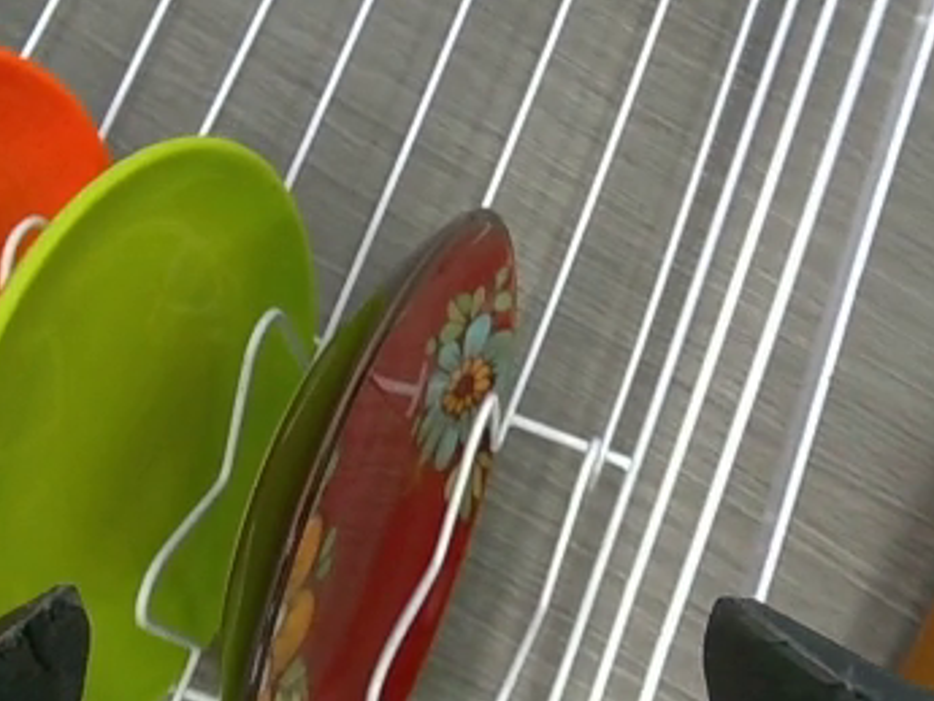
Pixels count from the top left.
- Which horizontal direction in the frame should the gripper slide to line up with the dish rack at (659, 52)?
[1] right
[2] left
- 1
- Picture-wise, does getting the dark red floral plate at (383, 418) to the dish rack at (659, 52) require moving it down or up?
[1] up
[2] down
- 1
- The lime green plate at (87, 415) to the right of the gripper?
[1] No
[2] Yes
- 1
